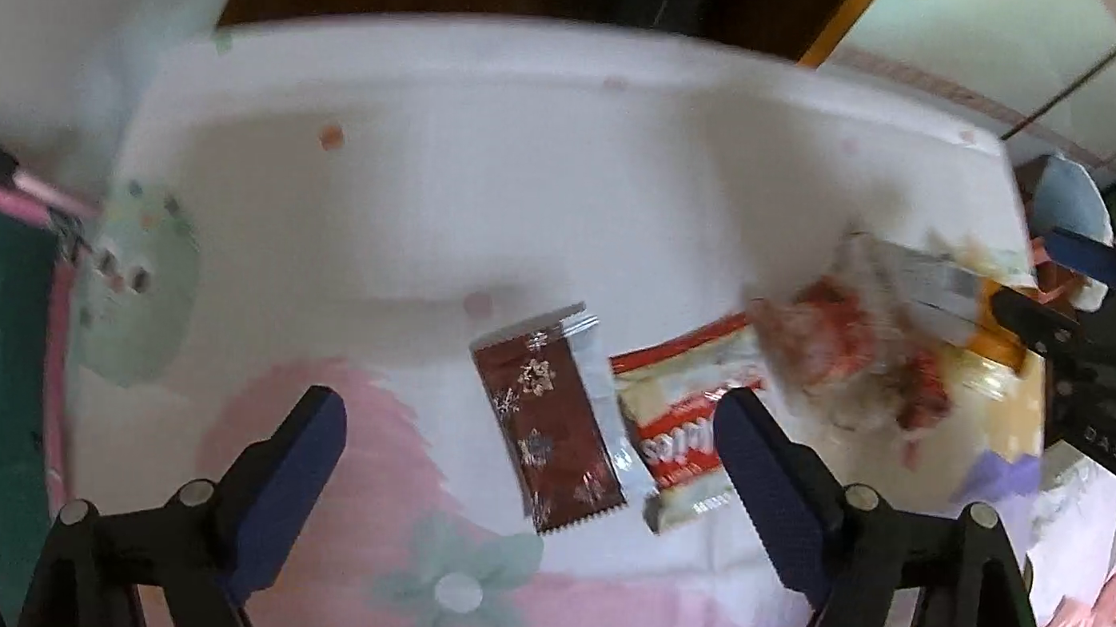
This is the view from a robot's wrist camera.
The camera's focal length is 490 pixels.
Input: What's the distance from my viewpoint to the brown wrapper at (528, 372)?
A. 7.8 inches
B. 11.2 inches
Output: A
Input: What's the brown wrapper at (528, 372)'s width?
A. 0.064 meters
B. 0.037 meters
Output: B
